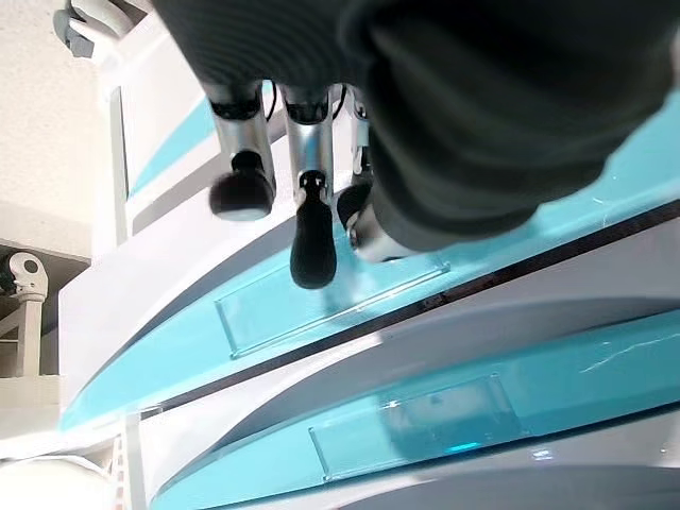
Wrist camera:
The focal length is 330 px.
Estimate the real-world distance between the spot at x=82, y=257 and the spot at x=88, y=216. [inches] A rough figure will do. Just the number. 9
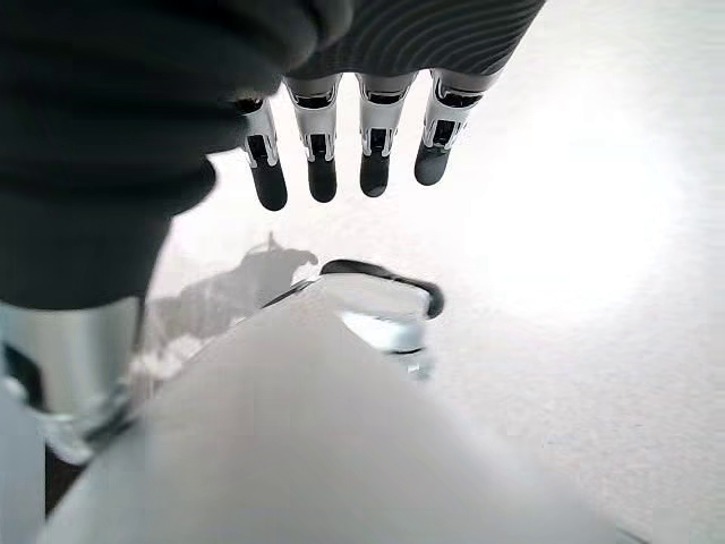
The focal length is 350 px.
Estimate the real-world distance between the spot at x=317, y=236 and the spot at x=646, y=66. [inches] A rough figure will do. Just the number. 20
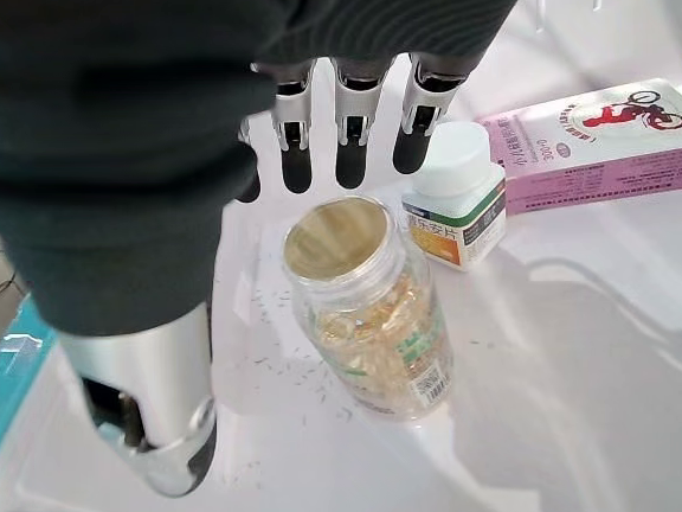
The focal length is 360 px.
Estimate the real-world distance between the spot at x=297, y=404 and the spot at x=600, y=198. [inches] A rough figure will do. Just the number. 7
